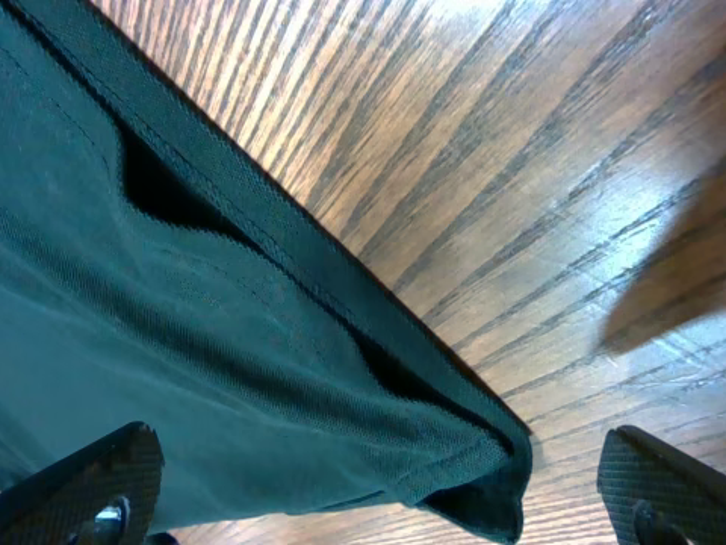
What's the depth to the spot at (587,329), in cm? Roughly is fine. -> Looks like 10 centimetres.
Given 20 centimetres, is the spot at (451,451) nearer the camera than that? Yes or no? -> yes
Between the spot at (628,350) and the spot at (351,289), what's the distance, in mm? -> Just about 63 millimetres.
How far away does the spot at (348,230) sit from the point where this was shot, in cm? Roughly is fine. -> The camera is 11 centimetres from the spot at (348,230).
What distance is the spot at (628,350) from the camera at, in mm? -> Around 100 millimetres.
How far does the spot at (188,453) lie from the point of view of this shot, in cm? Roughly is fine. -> Around 24 centimetres.
